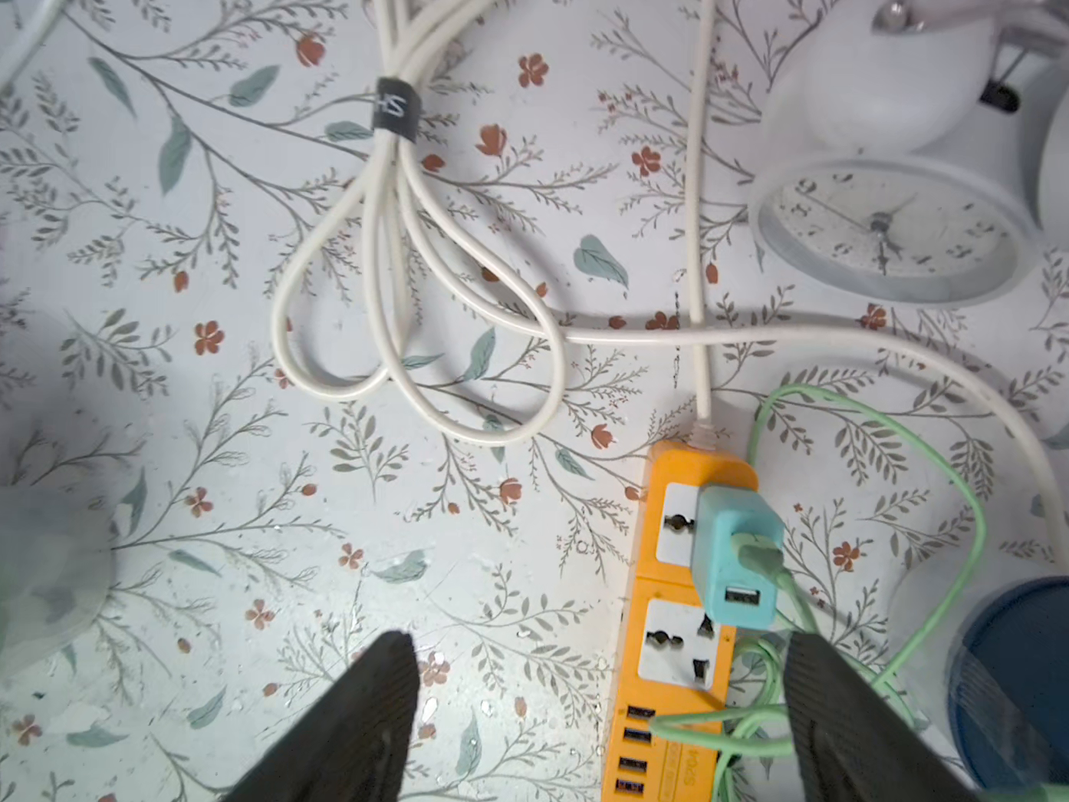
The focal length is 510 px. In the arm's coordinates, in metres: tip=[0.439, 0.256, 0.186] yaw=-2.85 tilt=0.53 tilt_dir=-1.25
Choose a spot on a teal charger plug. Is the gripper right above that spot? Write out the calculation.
Teal charger plug: pixel (738, 524)
Going straight down, the gripper lands at: (609, 501)
Offset right in the picture: about 0.048 m
Offset up in the picture: about 0.006 m, after correcting for the viewing angle (in raw pixels, the point is below the landing spot)
Picture right, in the arm's axes = (cos(yaw), sin(yaw)) = (cos(-2.85), sin(-2.85)) = (-0.958, -0.287)
Picture up, in the arm's axes = (-sin(yaw), cos(yaw)) = (0.287, -0.958)
Move = offset right * picture right + offset up * picture up = 0.048 * (-0.958, -0.287) + 0.006 * (0.287, -0.958) = (-0.044, -0.020) m
Goal = tip + move = (0.439, 0.256) + (-0.044, -0.020) = (0.395, 0.236) m
Distance to move = sqrt((-0.044)^2 + (-0.020)^2) = 0.048 m
Lined up (within 0.02 m)? 0.048 >= 0.02, so no
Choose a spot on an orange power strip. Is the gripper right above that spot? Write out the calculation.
Orange power strip: pixel (676, 648)
Going straight down, the gripper lands at: (609, 501)
Offset right in the picture: about 0.031 m
Offset up in the picture: about -0.057 m
Picture right, in the arm's axes = (cos(yaw), sin(yaw)) = (cos(-2.85), sin(-2.85)) = (-0.958, -0.287)
Picture up, in the arm's axes = (-sin(yaw), cos(yaw)) = (0.287, -0.958)
Move = offset right * picture right + offset up * picture up = 0.031 * (-0.958, -0.287) + (-0.057) * (0.287, -0.958) = (-0.046, 0.046) m
Goal = tip + move = (0.439, 0.256) + (-0.046, 0.046) = (0.393, 0.302) m
Distance to move = sqrt((-0.046)^2 + 0.046^2) = 0.065 m
Lined up (within 0.02 m)? 0.065 >= 0.02, so no
